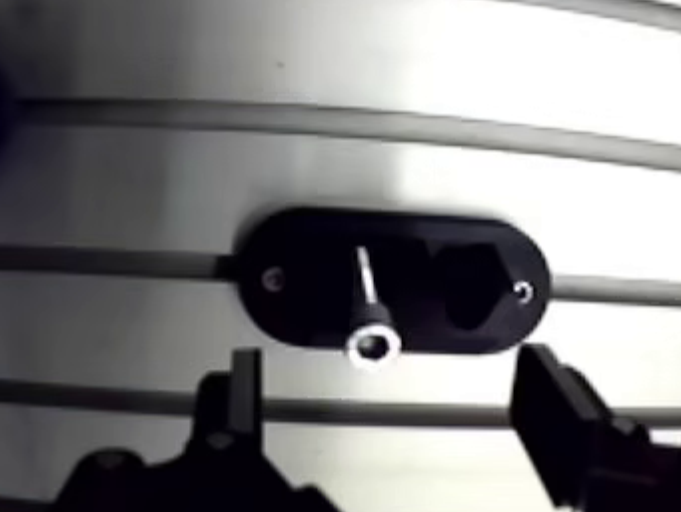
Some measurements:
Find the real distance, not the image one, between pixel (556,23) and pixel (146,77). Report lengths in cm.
14 cm
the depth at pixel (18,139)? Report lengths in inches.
9 in
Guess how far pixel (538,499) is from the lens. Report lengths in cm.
28 cm
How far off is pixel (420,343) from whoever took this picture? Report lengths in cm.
25 cm
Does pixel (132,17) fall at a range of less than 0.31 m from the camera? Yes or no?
Yes
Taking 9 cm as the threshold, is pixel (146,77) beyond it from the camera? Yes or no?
Yes
